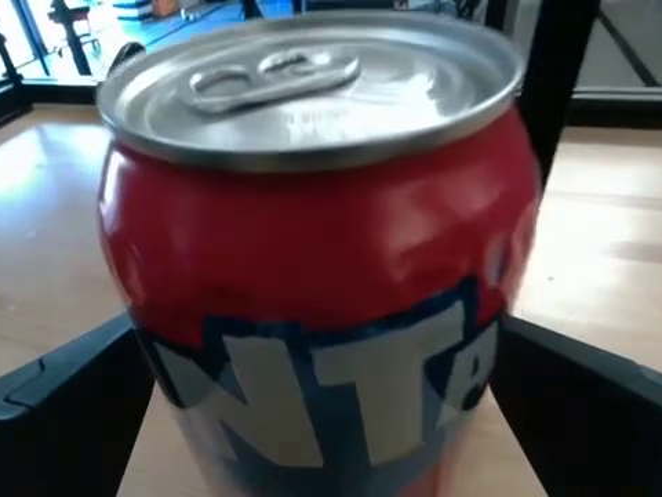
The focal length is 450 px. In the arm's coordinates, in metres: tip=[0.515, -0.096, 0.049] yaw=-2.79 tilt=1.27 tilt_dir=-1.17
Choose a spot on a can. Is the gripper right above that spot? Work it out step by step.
Can: pixel (312, 236)
Going straight down, the gripper lands at: (329, 325)
Offset right in the image ~ 0.000 m
Offset up in the image ~ -0.030 m (as if seen from straight overhead; perspective puts the point's pixel above the landing spot)
Image right, in the arm's axes = (cos(yaw), sin(yaw)) = (cos(-2.79), sin(-2.79)) = (-0.939, -0.344)
Image up, in the arm's axes = (-sin(yaw), cos(yaw)) = (0.344, -0.939)
Move = offset right * image right + offset up * image up = 0.000 * (-0.939, -0.344) + (-0.030) * (0.344, -0.939) = (-0.010, 0.028) m
Target = tip + move = (0.515, -0.096) + (-0.010, 0.028) = (0.505, -0.068) m
Distance to move = sqrt((-0.010)**2 + 0.028**2) = 0.030 m
Lined up (within 0.02 m)? 0.030 >= 0.02, so no
